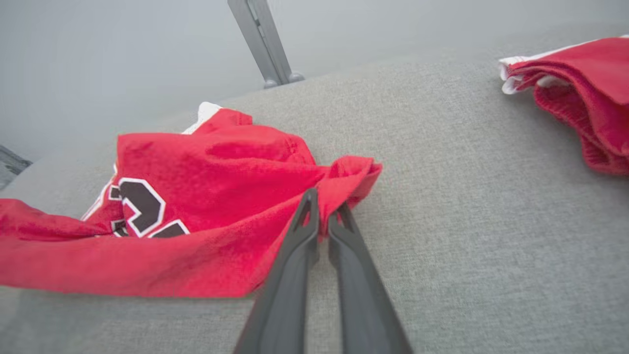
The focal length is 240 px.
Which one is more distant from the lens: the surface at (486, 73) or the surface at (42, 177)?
the surface at (42, 177)
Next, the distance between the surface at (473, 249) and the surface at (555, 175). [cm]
around 8.4cm
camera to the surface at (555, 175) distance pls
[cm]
around 16.3cm
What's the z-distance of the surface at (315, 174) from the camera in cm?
around 17.1cm
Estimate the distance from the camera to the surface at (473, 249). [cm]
around 15.0cm
